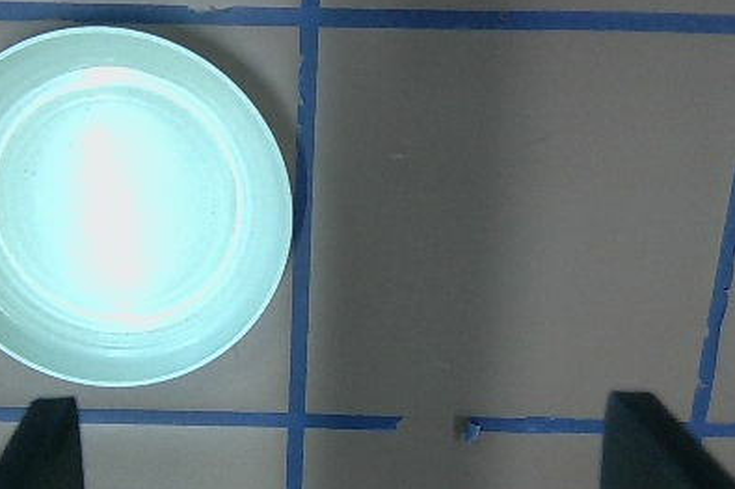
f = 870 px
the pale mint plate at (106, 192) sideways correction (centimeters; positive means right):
-11.1
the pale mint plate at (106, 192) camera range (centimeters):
47.4
